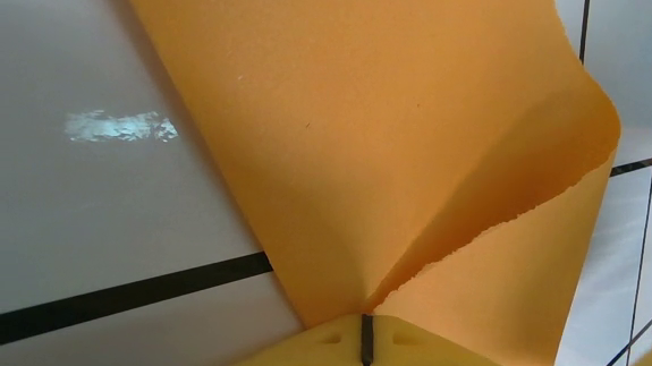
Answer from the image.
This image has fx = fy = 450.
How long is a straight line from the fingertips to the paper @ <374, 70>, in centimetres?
5.5 cm
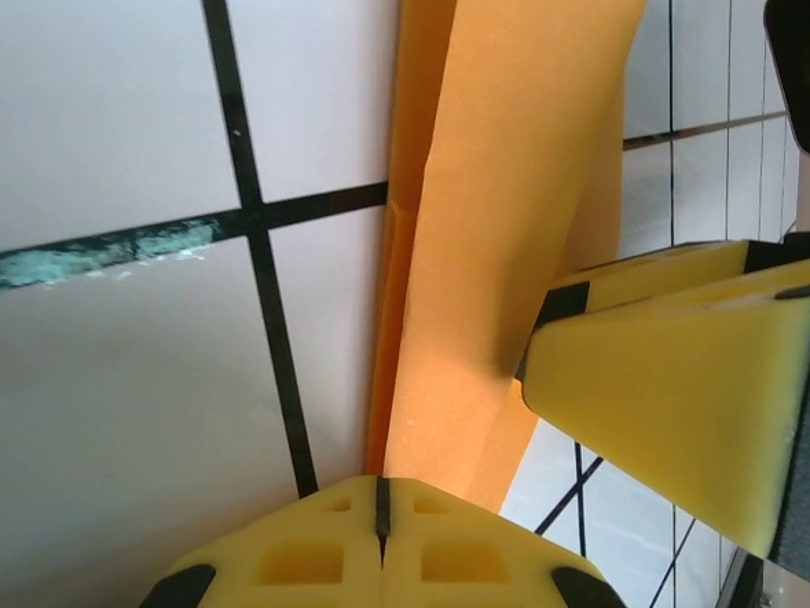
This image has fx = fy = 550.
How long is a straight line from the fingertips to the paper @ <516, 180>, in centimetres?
6.4 cm
